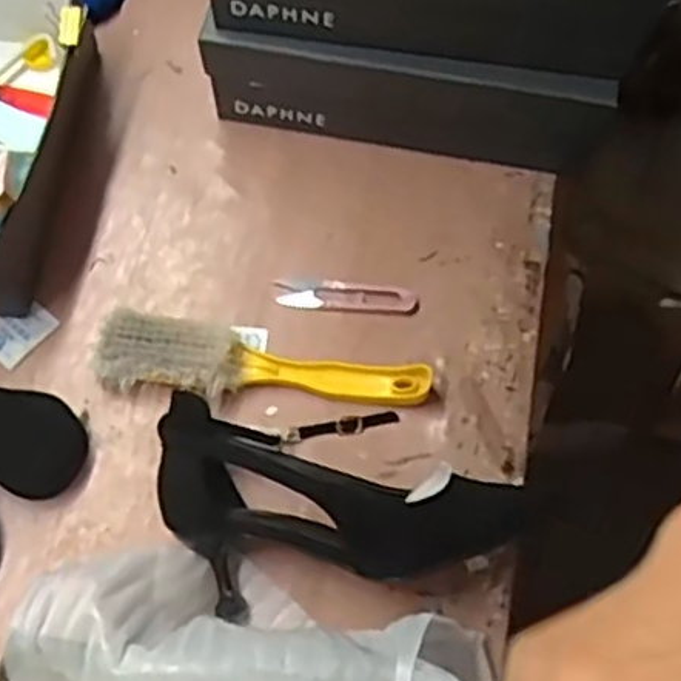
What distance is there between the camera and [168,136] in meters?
0.75

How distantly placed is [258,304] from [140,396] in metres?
0.11

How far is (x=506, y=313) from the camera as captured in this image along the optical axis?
683mm

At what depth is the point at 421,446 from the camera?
0.65m

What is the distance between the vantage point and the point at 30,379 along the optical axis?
67.3 centimetres

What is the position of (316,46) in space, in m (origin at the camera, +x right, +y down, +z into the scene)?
(-0.017, -0.207, 0.661)

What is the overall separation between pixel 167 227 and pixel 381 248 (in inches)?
6.42

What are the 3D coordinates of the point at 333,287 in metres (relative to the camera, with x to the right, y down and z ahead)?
(-0.005, -0.039, 0.695)

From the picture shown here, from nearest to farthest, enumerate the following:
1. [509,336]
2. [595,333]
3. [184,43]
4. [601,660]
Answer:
[601,660]
[509,336]
[184,43]
[595,333]

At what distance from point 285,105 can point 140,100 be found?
0.13 meters

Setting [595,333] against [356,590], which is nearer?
[356,590]

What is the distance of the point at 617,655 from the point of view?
0.30 m

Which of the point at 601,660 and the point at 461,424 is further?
the point at 461,424

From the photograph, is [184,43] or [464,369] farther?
[184,43]

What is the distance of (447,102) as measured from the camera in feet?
2.25

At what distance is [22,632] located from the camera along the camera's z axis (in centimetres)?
50.8

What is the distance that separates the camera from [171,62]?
77.4 cm

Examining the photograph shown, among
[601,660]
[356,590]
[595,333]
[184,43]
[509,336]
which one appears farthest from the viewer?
[595,333]

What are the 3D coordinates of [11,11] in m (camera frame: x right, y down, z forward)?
(-0.260, -0.261, 0.737)

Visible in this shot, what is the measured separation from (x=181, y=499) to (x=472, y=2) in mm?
362

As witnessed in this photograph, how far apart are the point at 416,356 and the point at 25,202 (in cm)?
30.8

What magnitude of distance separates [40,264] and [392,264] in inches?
10.17

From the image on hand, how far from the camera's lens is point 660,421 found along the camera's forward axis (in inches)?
48.19
